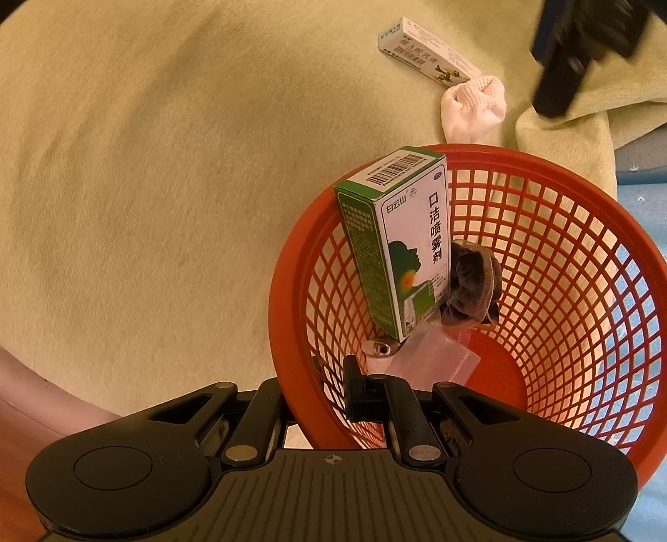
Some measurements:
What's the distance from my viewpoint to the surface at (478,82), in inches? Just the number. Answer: 9.5
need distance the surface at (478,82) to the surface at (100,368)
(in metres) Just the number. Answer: 0.423
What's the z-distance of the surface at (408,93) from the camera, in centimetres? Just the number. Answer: 24.3
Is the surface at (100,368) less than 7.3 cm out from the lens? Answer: Nope.
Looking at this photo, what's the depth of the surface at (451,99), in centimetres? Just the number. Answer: 24.7
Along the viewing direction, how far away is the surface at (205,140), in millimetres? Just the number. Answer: 184
